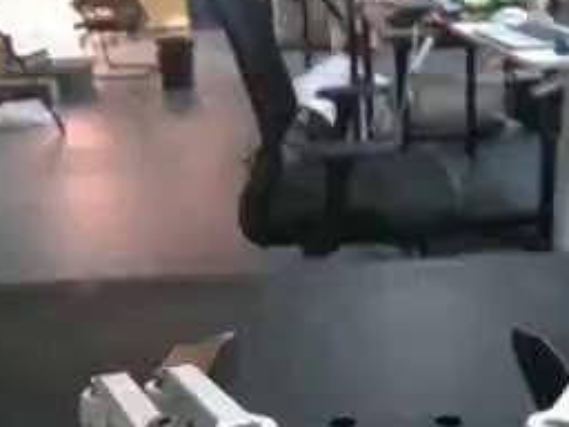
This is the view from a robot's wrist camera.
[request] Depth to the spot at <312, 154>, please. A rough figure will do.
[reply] 61 in
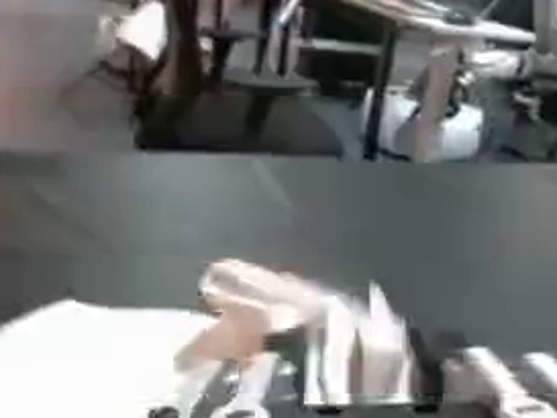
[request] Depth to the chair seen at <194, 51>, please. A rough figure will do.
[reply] 62 in
